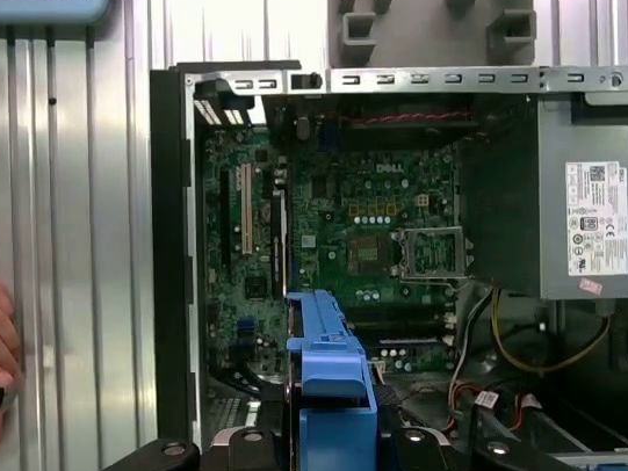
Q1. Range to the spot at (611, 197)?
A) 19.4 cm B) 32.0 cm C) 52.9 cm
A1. B

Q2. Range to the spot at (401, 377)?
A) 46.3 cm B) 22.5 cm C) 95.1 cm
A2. A

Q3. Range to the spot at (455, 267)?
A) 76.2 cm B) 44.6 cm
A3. B

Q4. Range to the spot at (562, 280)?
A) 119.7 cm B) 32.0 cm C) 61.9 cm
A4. B

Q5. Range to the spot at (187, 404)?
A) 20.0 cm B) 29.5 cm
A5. B

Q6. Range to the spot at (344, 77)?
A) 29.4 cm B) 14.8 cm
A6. A

